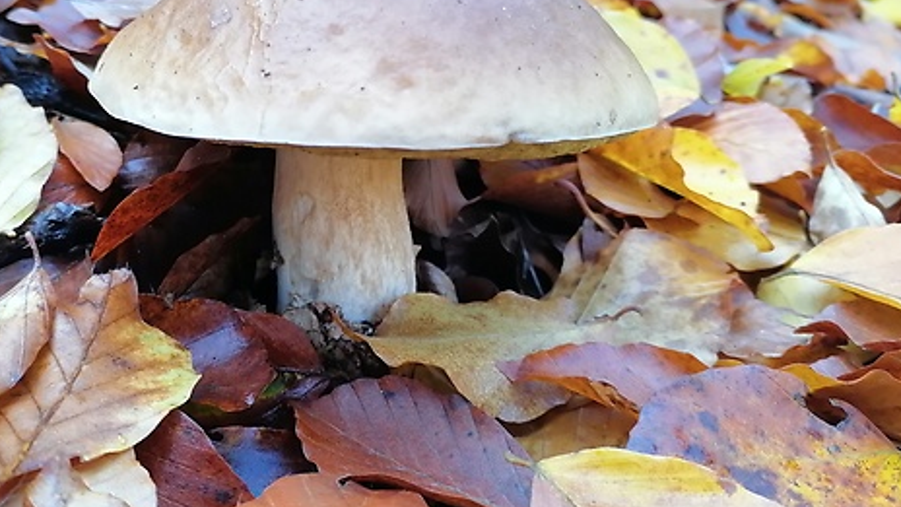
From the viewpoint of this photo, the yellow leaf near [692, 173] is 0.330m away.
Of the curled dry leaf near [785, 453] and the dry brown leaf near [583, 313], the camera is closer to the curled dry leaf.
